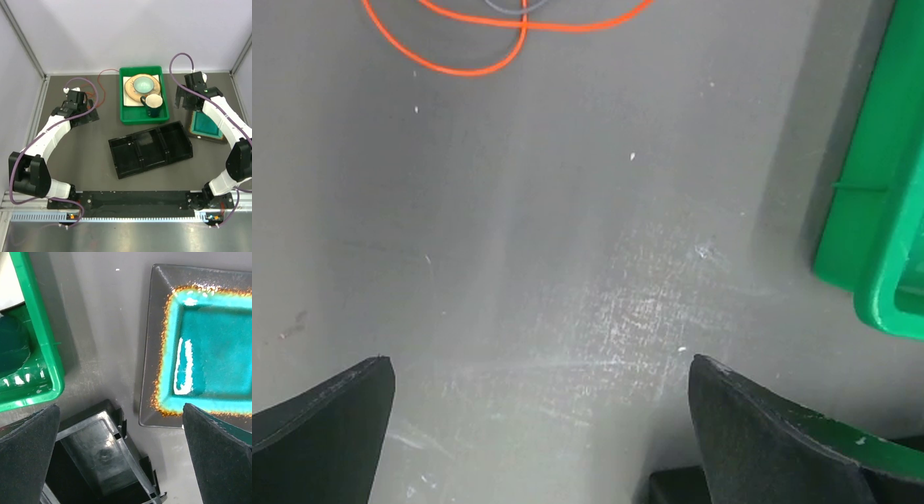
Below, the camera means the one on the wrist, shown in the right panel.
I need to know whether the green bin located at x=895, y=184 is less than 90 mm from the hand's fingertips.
No.
